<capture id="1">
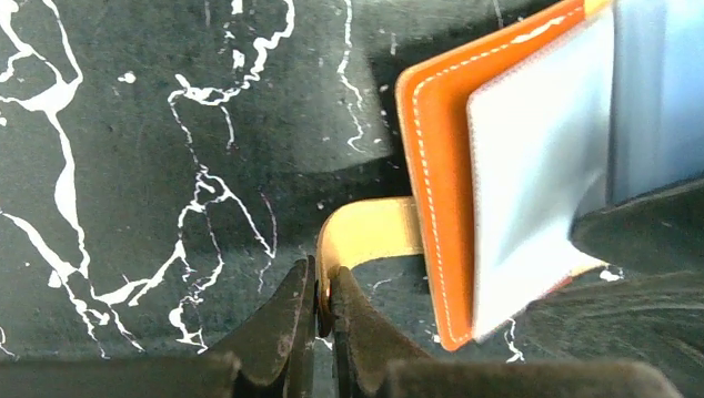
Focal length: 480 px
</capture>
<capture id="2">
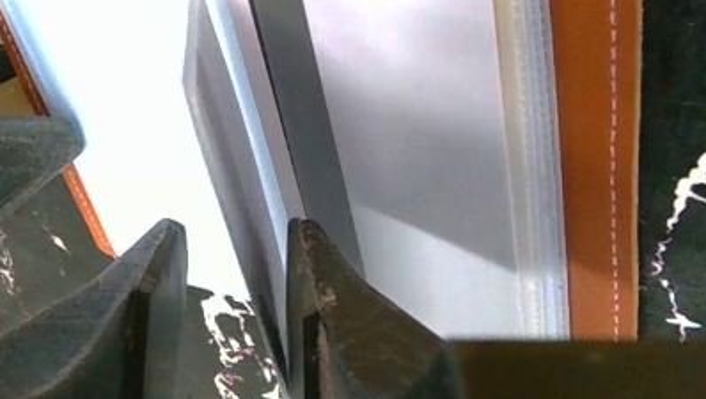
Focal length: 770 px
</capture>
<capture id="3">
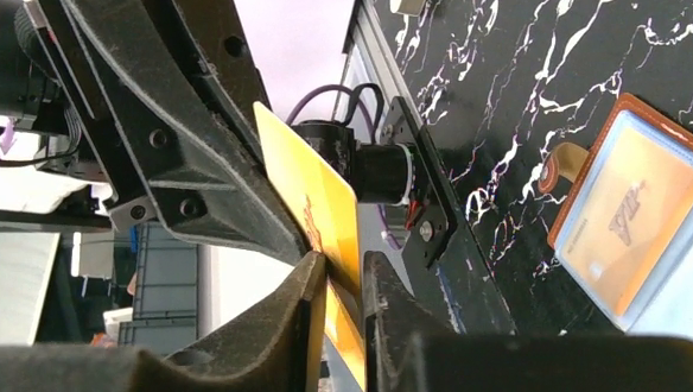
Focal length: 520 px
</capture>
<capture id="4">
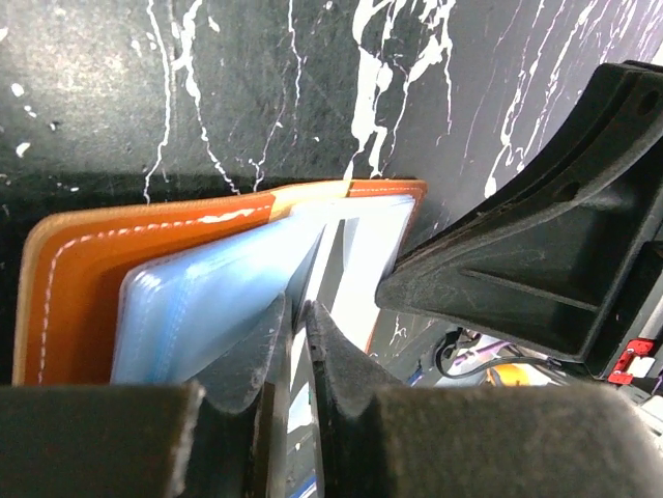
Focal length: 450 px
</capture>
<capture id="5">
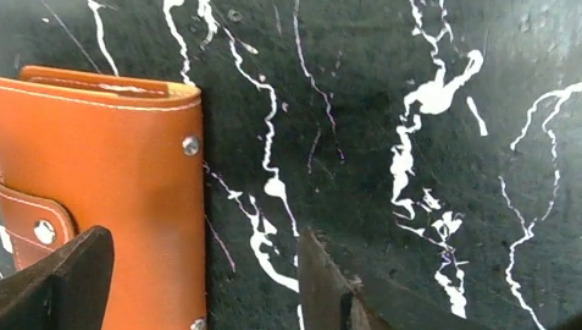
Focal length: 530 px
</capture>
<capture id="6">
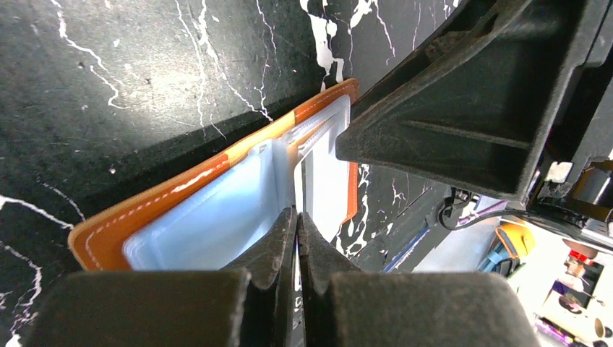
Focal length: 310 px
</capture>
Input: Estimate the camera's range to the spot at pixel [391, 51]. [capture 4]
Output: 0.133 m
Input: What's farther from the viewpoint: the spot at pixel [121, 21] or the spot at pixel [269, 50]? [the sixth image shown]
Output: The spot at pixel [269, 50]
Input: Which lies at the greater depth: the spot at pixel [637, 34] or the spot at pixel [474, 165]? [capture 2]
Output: The spot at pixel [474, 165]
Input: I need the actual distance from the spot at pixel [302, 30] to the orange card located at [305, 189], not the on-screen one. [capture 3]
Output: 0.655 m
